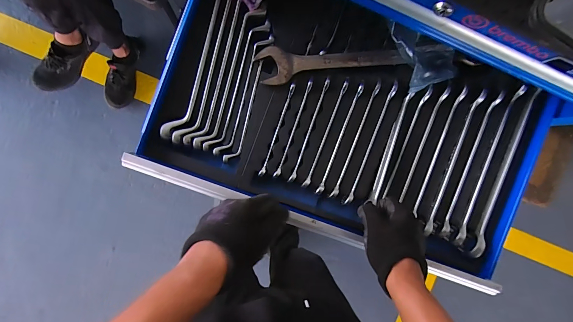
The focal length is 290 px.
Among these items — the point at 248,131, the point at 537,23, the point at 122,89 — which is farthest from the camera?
the point at 122,89

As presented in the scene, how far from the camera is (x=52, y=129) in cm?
110.3

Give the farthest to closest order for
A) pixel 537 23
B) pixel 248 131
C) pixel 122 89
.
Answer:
pixel 122 89
pixel 248 131
pixel 537 23

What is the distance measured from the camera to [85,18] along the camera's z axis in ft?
2.595

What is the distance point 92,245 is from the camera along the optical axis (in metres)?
1.130

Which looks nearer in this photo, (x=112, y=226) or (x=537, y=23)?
(x=537, y=23)

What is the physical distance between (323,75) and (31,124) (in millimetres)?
1202

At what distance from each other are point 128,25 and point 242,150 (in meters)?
0.968

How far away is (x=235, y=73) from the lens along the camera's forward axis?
0.436 meters

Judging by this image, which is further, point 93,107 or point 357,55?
point 93,107

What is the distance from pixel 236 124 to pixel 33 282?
1247 millimetres

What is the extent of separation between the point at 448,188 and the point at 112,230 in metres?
1.175

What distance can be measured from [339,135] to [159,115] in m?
0.269

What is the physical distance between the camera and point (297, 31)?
17.20 inches

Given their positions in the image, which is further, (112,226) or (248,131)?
(112,226)

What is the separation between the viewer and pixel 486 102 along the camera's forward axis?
1.542 ft

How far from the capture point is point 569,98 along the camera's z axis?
462 millimetres

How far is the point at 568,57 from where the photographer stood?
0.325 metres

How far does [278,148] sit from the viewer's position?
0.449 metres

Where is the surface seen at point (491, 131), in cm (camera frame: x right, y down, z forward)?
(33.8, -4.8, 48.1)

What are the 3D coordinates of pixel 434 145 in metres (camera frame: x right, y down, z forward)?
(0.240, -0.025, 0.474)

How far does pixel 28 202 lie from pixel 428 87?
53.67 inches

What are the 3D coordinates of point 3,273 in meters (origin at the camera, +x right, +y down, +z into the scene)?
(-1.082, 0.430, 1.115)
